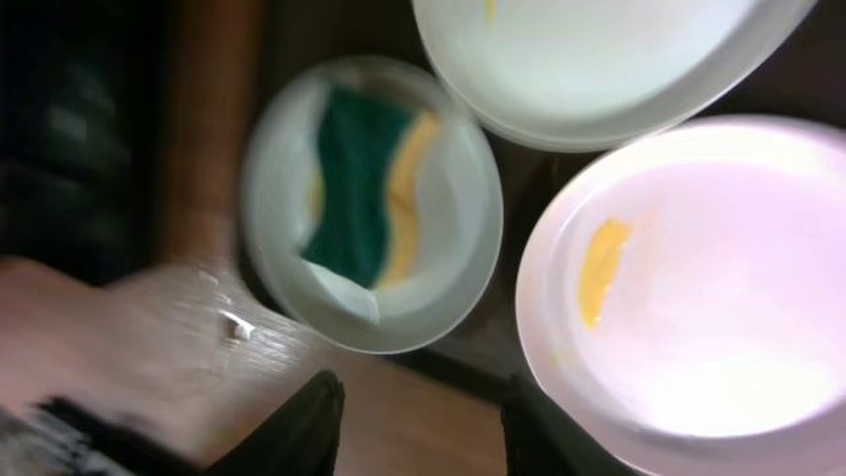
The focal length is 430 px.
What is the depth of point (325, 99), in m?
0.297
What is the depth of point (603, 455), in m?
0.061
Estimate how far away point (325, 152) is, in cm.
29.2
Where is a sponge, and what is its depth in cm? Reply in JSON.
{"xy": [377, 134], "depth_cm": 28.0}
